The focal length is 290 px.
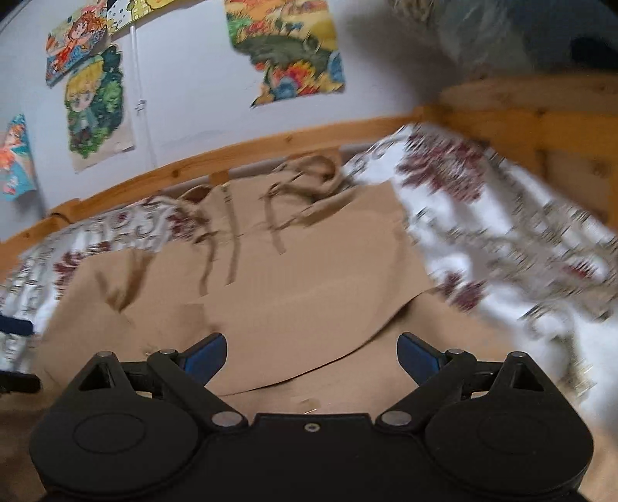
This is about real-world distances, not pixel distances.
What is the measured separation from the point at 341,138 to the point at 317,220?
0.30 meters

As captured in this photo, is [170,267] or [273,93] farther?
[273,93]

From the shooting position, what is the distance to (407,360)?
115mm

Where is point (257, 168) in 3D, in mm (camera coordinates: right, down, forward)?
(-135, -236, 657)

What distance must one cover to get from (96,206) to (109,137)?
20.4 cm

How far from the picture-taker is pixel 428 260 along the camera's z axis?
0.29 metres

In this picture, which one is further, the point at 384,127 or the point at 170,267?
the point at 384,127

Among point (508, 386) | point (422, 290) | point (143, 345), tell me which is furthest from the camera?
point (143, 345)

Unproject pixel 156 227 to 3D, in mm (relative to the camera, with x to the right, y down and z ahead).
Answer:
(-356, -87, 577)

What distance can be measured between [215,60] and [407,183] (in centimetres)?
58.1

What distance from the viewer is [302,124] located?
65.6 centimetres

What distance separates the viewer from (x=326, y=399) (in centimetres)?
19.6

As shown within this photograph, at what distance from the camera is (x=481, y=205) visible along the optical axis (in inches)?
13.61

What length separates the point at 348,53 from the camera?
1.887 ft

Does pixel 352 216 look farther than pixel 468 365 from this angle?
Yes

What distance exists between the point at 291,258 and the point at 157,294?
0.21 meters

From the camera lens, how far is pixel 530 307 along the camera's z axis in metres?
0.17

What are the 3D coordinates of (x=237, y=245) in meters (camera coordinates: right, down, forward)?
(-0.119, -0.032, 0.442)

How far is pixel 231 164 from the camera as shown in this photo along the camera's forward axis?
62.9 cm

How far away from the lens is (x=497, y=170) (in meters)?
0.37

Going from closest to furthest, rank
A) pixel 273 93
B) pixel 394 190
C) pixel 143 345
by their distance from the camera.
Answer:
pixel 143 345 → pixel 394 190 → pixel 273 93

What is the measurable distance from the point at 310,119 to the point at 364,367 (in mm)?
630

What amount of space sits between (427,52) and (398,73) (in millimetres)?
117
